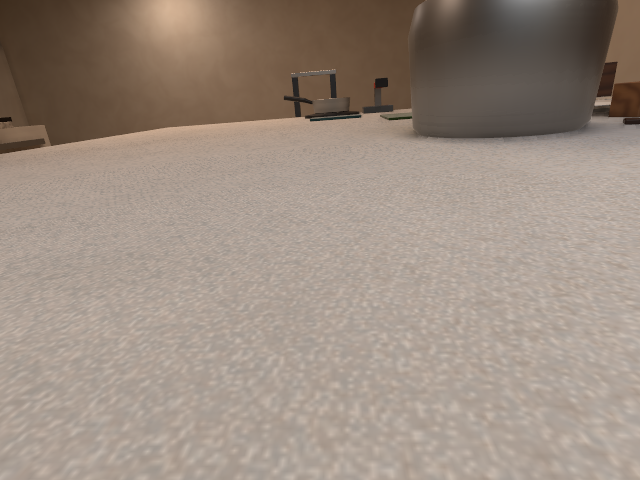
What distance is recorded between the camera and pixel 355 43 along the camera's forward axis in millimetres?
4896

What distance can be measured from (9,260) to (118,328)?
128 millimetres

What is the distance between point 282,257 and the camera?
0.591ft

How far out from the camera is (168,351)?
116 mm

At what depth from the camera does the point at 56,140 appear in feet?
18.220

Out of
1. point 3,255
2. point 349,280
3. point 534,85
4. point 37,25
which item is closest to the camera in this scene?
point 349,280

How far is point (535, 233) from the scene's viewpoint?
0.606 ft

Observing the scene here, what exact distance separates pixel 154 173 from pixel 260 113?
5.139 metres

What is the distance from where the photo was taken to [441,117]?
1.892 ft

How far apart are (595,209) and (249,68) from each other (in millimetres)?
5507

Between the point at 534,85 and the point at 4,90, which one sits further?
the point at 4,90

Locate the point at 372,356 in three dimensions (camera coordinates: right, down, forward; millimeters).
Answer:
(15, 34, 106)

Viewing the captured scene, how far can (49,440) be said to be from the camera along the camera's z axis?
87 millimetres

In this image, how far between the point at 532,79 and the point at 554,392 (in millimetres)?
534

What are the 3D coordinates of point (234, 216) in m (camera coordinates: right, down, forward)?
(-0.059, -0.016, 0.255)

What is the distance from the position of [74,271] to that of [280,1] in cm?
554.8

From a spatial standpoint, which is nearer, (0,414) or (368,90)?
(0,414)

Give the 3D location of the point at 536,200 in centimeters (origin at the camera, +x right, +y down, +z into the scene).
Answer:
(13.9, -2.5, 23.7)

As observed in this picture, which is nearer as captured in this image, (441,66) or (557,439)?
(557,439)

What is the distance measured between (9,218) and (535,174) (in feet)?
1.420

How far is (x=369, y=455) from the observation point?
0.077 m

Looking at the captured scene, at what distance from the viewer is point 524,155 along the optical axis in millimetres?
392

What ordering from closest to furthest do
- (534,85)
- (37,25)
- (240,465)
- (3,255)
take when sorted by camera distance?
(240,465) < (3,255) < (534,85) < (37,25)
